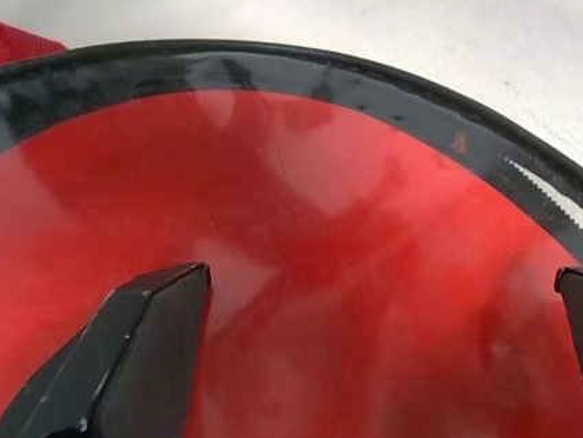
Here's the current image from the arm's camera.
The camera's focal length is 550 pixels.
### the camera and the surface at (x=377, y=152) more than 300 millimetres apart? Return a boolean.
False

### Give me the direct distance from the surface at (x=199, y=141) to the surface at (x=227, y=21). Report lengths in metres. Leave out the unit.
0.056

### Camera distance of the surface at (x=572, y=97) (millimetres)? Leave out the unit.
159

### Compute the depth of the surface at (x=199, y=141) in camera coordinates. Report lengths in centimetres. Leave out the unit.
13.2

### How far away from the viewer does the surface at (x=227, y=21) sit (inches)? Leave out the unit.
6.7

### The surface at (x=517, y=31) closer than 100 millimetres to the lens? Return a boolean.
False

